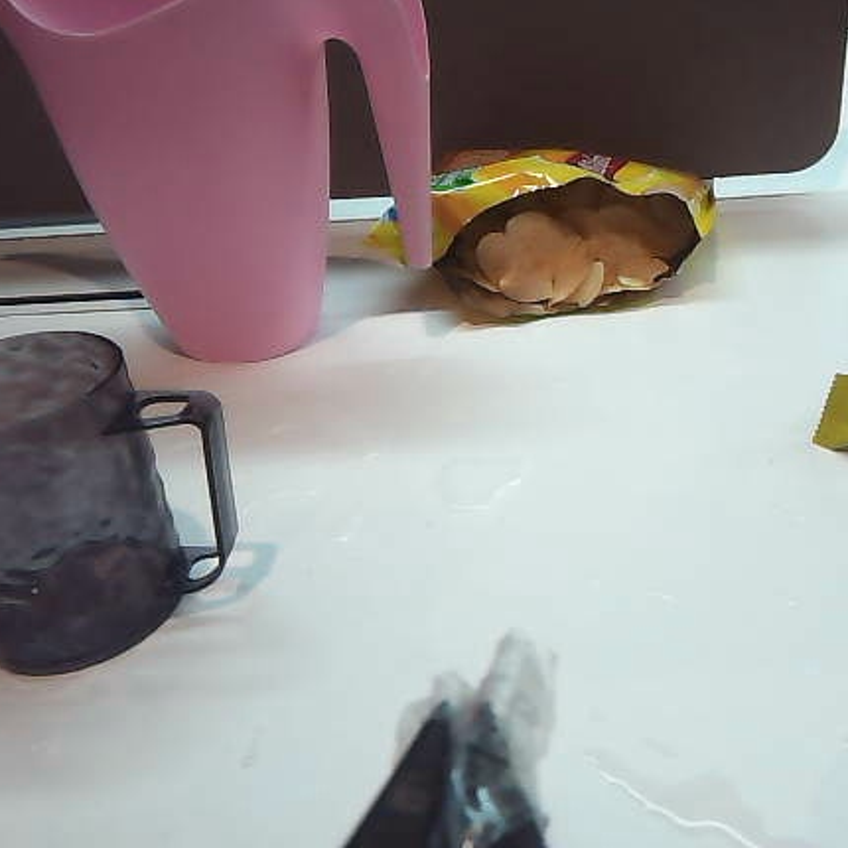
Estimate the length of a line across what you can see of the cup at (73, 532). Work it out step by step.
True size ≈ 12.0 cm
Edge pixels: (48, 333), (91, 664)
Apparent size = √((91 - 48)² + (664 - 333)²) = 334 px
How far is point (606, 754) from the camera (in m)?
0.269
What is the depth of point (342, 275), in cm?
62.2
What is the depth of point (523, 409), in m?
0.447
